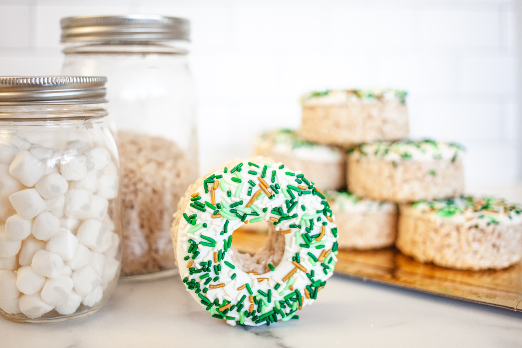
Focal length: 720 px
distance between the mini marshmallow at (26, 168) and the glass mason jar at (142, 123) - 10.5 cm
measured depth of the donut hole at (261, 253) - 42.7 cm
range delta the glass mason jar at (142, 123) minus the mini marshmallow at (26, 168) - 8.9 cm
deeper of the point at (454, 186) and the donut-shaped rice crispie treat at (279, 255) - The point at (454, 186)
